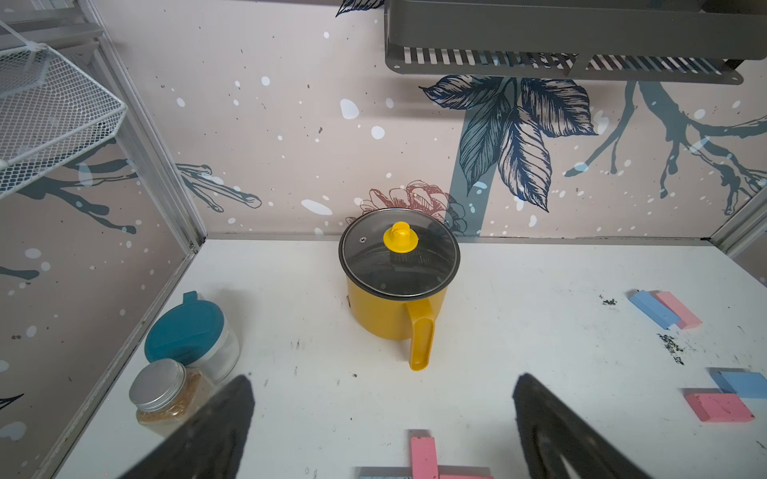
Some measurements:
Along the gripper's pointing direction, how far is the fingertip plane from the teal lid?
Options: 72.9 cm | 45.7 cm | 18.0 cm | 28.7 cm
18.0 cm
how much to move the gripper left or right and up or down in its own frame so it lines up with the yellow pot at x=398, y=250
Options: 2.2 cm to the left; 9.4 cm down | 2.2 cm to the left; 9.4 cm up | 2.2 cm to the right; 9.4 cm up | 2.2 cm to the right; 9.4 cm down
2.2 cm to the right; 9.4 cm down
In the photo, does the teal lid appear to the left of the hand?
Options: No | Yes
Yes
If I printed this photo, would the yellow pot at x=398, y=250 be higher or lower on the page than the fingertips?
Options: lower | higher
higher
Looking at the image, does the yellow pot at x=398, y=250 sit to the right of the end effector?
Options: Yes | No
Yes
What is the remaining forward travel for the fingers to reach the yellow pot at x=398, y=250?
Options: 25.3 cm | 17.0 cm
25.3 cm
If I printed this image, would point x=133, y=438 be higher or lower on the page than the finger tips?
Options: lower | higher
lower
